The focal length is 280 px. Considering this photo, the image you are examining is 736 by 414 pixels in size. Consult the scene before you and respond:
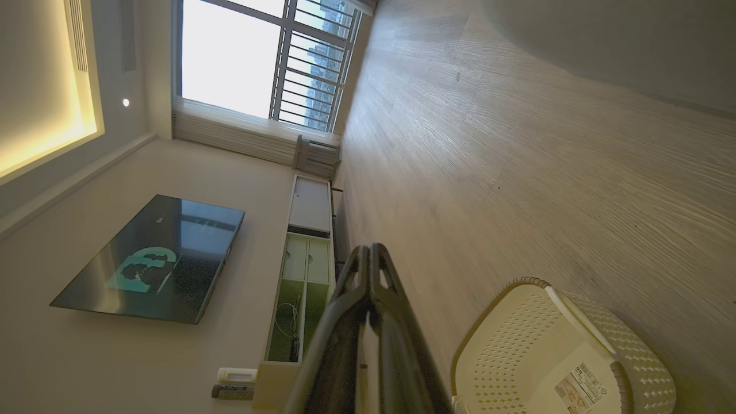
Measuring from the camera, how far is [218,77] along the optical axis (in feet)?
13.12

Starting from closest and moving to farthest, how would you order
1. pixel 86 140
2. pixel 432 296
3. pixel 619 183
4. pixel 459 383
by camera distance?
pixel 619 183
pixel 459 383
pixel 432 296
pixel 86 140

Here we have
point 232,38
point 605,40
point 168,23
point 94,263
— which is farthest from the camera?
point 232,38

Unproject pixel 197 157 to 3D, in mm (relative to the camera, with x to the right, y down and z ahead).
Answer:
(-2161, -614, 3581)

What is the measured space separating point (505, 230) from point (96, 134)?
3.89 m

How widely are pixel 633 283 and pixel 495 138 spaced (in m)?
0.47

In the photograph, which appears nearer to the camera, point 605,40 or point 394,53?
point 605,40

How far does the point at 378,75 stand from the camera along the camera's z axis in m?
2.41

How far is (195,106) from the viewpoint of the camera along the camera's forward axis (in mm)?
3961

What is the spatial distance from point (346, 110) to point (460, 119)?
3.14 meters

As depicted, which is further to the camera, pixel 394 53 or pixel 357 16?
pixel 357 16

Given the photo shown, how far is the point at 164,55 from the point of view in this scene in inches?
137.04

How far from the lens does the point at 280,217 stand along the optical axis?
2858mm

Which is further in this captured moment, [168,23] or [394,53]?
[168,23]

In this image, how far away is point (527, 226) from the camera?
61.2 cm

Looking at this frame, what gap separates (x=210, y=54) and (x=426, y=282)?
4410mm

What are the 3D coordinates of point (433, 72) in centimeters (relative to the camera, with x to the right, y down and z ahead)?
(29.7, -59.7, 126.3)

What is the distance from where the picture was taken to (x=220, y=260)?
203.6 cm

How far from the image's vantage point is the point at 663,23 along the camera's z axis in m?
0.17

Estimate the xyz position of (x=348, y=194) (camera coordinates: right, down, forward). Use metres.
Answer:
(-0.172, -0.106, 2.665)

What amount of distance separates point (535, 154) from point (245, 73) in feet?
14.22

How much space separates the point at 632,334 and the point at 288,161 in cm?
394.5

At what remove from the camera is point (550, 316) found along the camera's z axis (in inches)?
17.43
